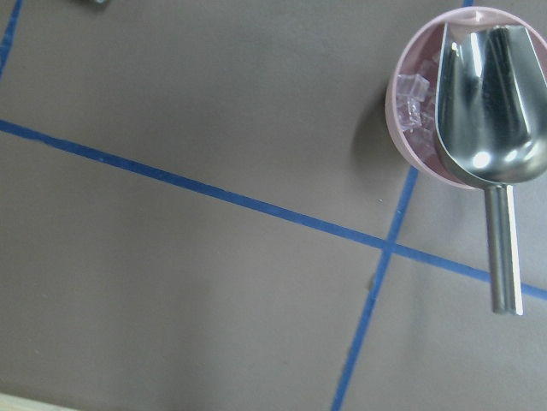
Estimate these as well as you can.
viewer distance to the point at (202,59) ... 372 millimeters.
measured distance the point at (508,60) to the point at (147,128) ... 308 millimeters.
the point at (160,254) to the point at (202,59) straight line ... 188 millimeters.
